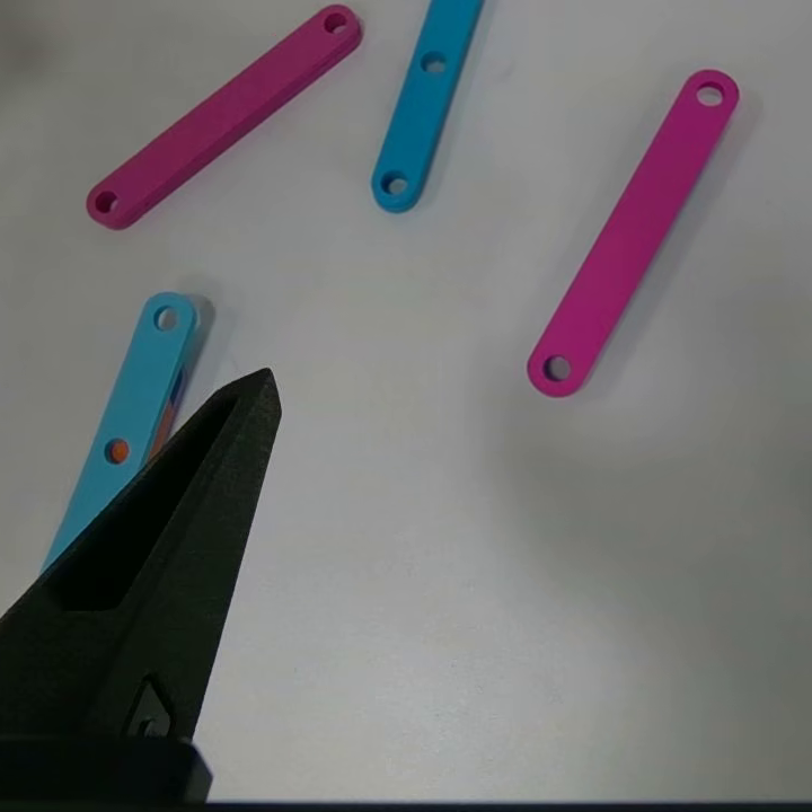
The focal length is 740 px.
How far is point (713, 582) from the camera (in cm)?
23.8
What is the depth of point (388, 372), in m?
0.263
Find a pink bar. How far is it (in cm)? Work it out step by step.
Position in the image: (634, 231)
Endpoints: (544, 394), (723, 73)
Apparent size = sqrt((723 - 544)**2 + (394 - 73)**2) = 368 px
Physical size ~ 13.0 cm
Distance from the camera = focal length * physical size / apparent size = 740 * 13.0 / 368 = 26.1 cm
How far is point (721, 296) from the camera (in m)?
0.255
